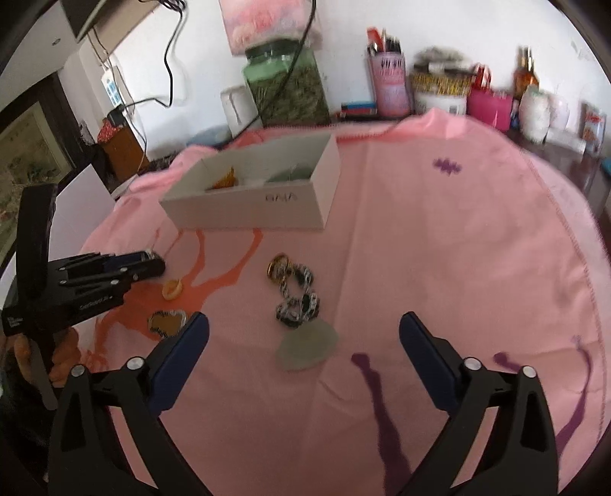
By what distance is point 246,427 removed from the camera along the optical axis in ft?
0.33

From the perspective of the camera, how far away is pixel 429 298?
0.13 m

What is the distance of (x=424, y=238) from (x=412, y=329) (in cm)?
8.9

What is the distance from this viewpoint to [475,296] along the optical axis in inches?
4.55

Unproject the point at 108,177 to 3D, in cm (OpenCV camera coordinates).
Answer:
(-204.7, -75.6, 173.8)

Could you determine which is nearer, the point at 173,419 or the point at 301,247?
the point at 173,419

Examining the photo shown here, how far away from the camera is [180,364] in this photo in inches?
2.95

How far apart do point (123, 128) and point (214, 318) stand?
2.18 metres

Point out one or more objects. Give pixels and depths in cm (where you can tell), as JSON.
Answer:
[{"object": "chain bracelet", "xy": [296, 292]}, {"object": "pale green stone", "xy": [307, 345], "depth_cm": 12.8}, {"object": "heart-shaped pendant", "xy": [165, 324], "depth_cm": 15.7}, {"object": "small orange ring", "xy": [173, 289]}]

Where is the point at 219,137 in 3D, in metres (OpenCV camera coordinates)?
(-0.191, -0.254, 0.464)

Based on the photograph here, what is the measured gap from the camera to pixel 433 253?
0.480 ft

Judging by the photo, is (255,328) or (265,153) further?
(265,153)

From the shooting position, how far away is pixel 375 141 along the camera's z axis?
274mm

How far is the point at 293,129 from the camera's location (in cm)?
32.6

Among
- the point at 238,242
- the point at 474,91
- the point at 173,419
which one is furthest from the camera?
the point at 474,91

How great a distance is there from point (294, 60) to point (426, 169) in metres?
0.23

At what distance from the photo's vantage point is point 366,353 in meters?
0.12

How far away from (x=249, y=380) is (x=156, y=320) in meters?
0.10
